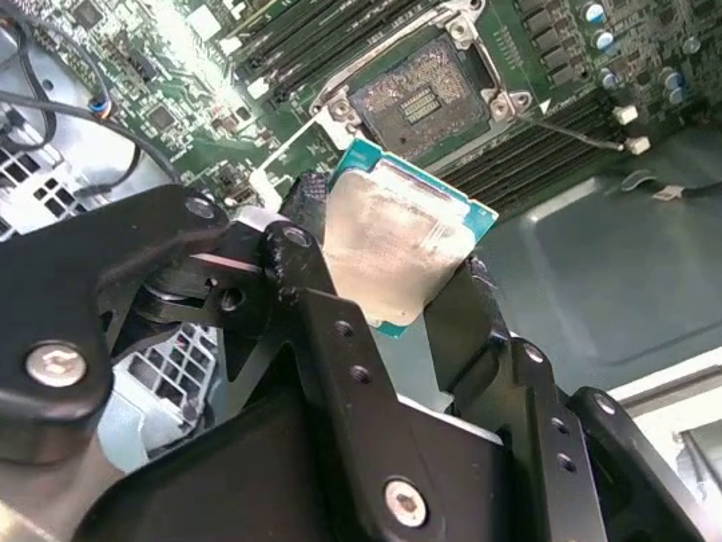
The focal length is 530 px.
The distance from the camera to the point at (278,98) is 27.7 centimeters.
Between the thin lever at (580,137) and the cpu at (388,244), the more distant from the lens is the thin lever.
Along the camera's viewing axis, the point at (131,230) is 8.8 centimeters out.
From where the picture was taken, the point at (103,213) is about 8.8 centimeters away.
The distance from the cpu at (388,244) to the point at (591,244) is 17.5 centimeters.
